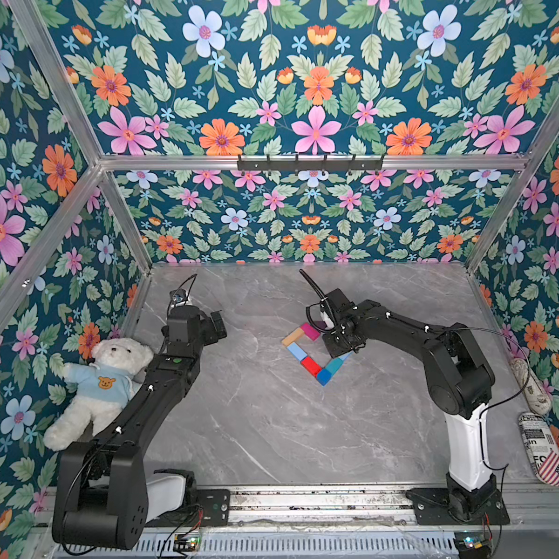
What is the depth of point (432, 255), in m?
1.240
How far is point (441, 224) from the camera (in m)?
1.137
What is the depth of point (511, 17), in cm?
71.4
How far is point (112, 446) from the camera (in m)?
0.438
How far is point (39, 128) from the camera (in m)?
0.755
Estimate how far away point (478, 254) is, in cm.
121.1
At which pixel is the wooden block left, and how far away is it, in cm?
(298, 333), 103.0 cm
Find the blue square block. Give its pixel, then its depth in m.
(323, 375), 0.946 m
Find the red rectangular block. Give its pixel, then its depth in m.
(310, 364), 0.979 m
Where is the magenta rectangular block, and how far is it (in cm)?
(309, 330), 102.9 cm
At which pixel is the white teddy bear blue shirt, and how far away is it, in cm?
(101, 384), 84.9 cm
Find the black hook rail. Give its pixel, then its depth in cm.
(245, 161), 93.5 cm
